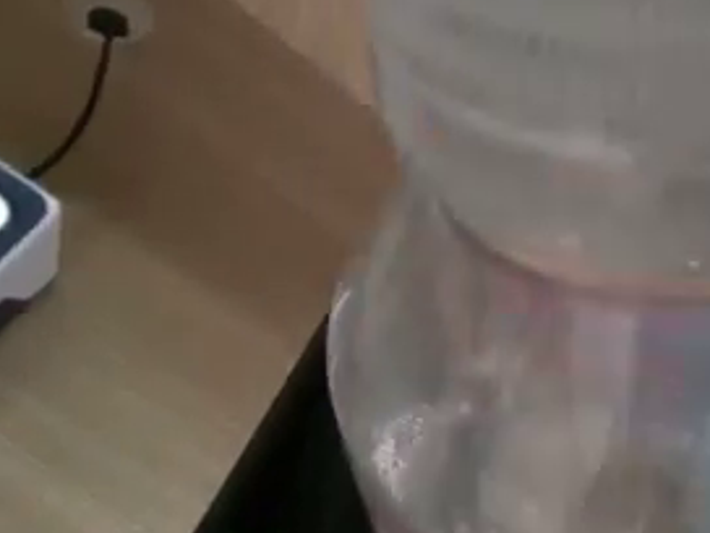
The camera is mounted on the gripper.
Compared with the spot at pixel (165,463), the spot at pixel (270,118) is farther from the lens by 11.9 centimeters.
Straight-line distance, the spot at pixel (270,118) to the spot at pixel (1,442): 24.7 centimeters.
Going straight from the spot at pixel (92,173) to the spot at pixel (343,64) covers 17.9 centimeters.
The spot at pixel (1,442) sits 43.2 centimeters from the camera.
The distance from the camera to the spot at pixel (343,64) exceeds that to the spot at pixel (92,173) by 8.2 centimeters.
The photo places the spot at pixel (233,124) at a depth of 55.7 centimeters.
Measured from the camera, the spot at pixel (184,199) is 52.2 centimeters away.
